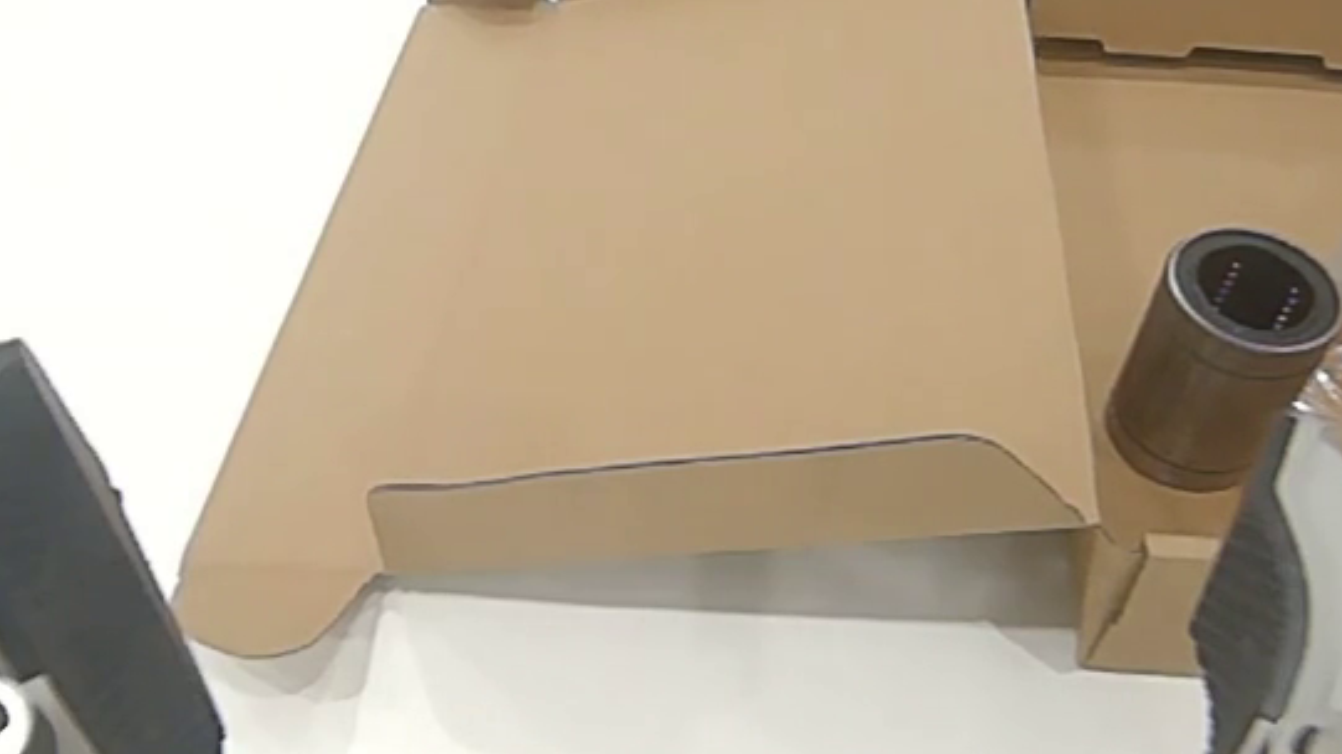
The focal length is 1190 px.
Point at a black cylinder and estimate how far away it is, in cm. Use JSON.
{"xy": [1241, 311], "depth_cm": 35.7}
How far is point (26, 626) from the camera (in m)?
0.092
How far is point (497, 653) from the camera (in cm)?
35.1
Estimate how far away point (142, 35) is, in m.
0.561
